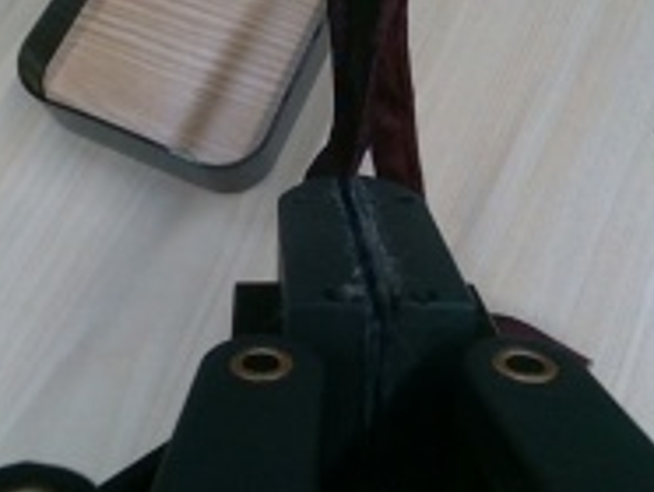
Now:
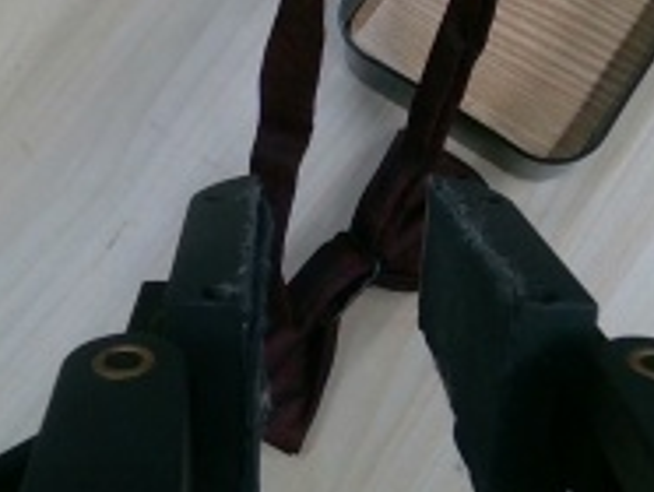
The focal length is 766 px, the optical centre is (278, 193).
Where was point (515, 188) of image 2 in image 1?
[218, 202]
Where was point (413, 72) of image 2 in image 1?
[107, 112]
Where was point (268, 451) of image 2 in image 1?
out of view
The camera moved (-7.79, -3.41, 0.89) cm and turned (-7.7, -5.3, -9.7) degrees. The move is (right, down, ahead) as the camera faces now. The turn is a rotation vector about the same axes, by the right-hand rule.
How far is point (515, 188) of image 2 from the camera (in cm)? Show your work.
Match in image 1: (218, 202)
Lens distortion: small
Without the rotation = (218, 202) rotated by (7.7, 5.3, 9.7) degrees = (297, 95)
Disparity in x = 297 − 515 = -218 px
Pixels from centre = 297 − 278 = 19 px
Depth = (focal length × move right − pixels from centre × move ahead) ÷ disparity = (766 × (-7.79) − 19 × 0.89) ÷ (-218) = (-5967.14 − 16.91) ÷ (-218) = -5984.05 ÷ (-218) = 27.4 cm
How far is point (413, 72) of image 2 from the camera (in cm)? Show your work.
Match in image 1: (107, 112)
Lens distortion: small
Without the rotation = (107, 112) rotated by (7.7, 5.3, 9.7) degrees = (201, -14)
Disparity in x = 201 − 413 = -212 px
Pixels from centre = 201 − 278 = -77 px
Depth = (focal length × move right − pixels from centre × move ahead) ÷ disparity = (766 × (-7.79) − (-77) × 0.89) ÷ (-212) = (-5967.14 − (-68.53)) ÷ (-212) = -5898.61 ÷ (-212) = 27.8 cm
